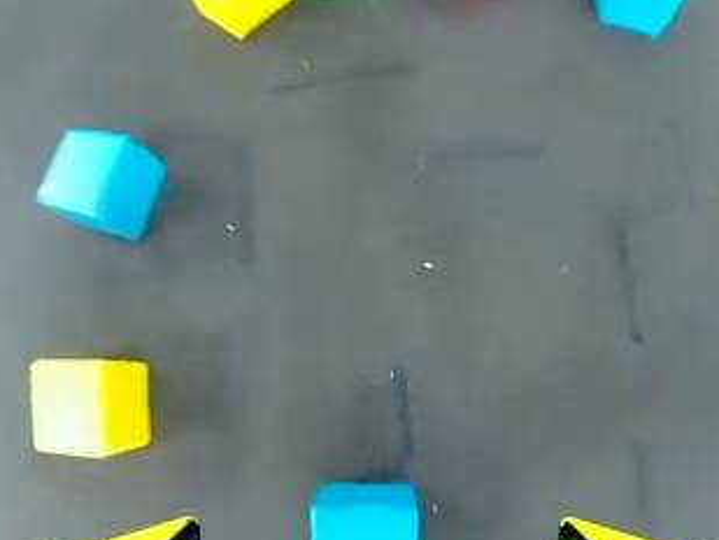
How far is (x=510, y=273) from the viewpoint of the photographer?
15.8cm

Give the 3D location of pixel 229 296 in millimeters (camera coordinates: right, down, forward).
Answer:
(-45, 8, 165)

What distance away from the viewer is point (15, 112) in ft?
0.645

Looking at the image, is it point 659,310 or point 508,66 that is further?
point 508,66

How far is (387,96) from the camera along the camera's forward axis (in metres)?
0.175

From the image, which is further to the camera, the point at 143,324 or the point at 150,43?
the point at 150,43

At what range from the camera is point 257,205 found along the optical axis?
6.73 inches

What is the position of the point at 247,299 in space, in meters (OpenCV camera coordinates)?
(-0.038, 0.009, 0.165)

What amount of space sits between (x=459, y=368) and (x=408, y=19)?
0.455 feet

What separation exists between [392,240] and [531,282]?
1.91 inches

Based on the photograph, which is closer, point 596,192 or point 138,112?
point 596,192

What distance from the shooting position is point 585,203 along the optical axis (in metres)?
0.161

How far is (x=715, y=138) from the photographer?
16.2 centimetres

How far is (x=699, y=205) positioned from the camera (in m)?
0.157

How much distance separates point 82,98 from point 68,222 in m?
0.061

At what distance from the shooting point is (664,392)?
14.5cm

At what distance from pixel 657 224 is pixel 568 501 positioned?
4.14 inches

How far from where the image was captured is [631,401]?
0.478ft

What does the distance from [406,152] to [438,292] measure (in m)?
0.051

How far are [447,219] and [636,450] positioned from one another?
104 mm

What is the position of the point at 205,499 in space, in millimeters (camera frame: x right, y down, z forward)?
(-55, 78, 152)
